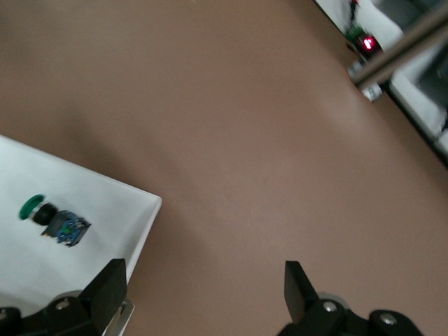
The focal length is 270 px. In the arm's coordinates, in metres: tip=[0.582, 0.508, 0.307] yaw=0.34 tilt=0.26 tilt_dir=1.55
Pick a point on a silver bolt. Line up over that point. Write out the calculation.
Silver bolt: at (386, 318)
Where the gripper would land: (201, 226)
Offset right in the image: about 0.061 m
Offset up in the image: about -0.002 m
Image right, in the arm's axes = (cos(yaw), sin(yaw)) = (cos(0.34), sin(0.34)) = (0.943, 0.333)
Image up, in the arm's axes = (-sin(yaw), cos(yaw)) = (-0.333, 0.943)
Move = offset right * image right + offset up * image up = 0.061 * (0.943, 0.333) + (-0.002) * (-0.333, 0.943) = (0.058, 0.018) m
Goal = tip + move = (0.582, 0.508) + (0.058, 0.018) = (0.640, 0.526) m
Length of the move = sqrt(0.058^2 + 0.018^2) = 0.061 m
Lined up to begin with (within 0.02 m)? 0.061 >= 0.02, so no
